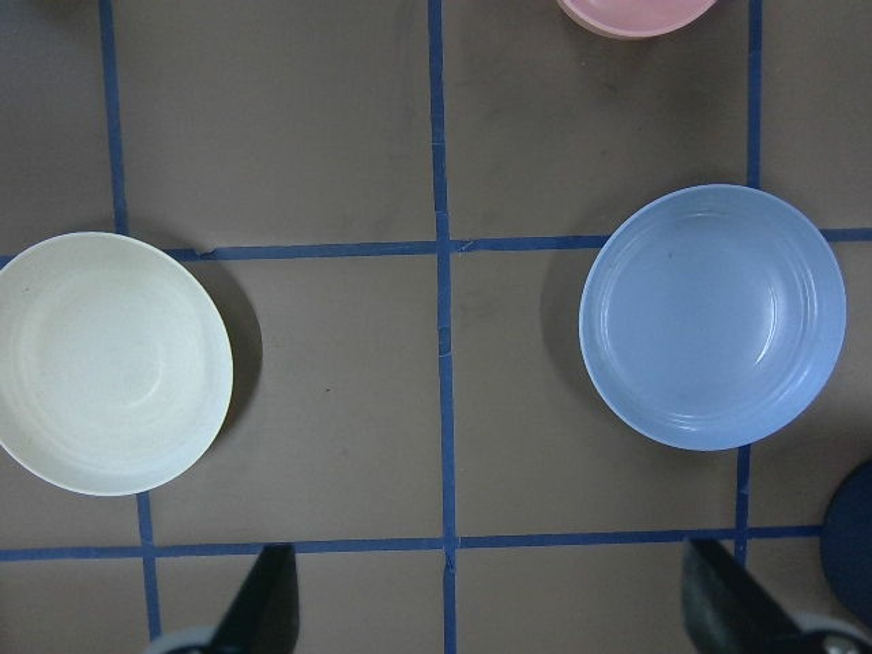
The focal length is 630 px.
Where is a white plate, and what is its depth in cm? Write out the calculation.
Pixel: (111, 360)
Opposite edges: (116, 235), (116, 496)
Span in the image = 496 − 235 = 261 px
Real span ≈ 20.1 cm
Distance = focal length × real span ÷ span in the image = 630 × 20.1 ÷ 261 = 48.5 cm
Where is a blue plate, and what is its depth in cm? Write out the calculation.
Pixel: (710, 315)
Opposite edges: (579, 317), (846, 317)
Span in the image = 846 − 579 = 267 px
Real span ≈ 19.9 cm
Distance = focal length × real span ÷ span in the image = 630 × 19.9 ÷ 267 = 47.0 cm
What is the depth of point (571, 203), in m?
0.488
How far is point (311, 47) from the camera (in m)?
0.474
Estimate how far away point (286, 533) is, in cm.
51.8
